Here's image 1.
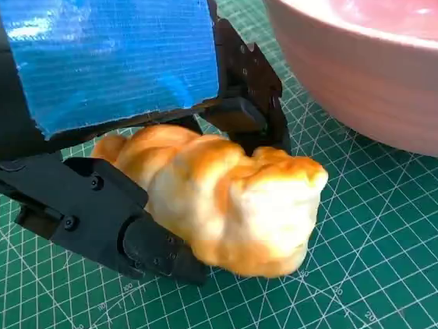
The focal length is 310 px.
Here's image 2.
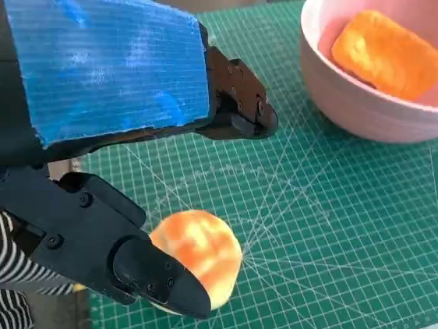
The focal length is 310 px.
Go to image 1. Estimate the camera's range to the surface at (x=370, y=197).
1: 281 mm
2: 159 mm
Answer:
2
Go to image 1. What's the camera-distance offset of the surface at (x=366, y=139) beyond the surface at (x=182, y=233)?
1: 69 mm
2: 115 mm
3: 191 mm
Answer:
1
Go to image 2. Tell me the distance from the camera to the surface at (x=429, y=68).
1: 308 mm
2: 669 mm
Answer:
1
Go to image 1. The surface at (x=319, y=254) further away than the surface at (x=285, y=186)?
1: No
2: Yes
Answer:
2
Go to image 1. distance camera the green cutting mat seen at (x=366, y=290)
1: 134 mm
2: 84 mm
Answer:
1
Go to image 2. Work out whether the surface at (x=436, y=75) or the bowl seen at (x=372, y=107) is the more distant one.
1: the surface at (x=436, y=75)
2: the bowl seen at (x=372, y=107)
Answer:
1
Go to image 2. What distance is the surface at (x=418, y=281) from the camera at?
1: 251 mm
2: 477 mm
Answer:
1
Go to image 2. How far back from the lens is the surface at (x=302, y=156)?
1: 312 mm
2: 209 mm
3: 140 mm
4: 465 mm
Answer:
1
